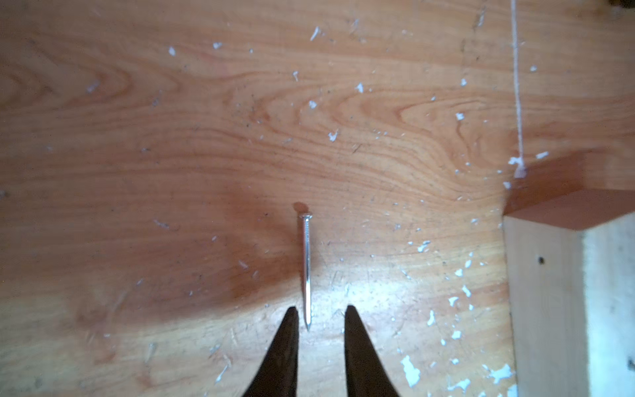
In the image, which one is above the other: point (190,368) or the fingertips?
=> the fingertips
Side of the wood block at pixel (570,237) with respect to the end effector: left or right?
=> right
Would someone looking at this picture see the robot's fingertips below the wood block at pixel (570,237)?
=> yes
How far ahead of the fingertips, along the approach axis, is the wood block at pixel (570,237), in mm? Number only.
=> 28
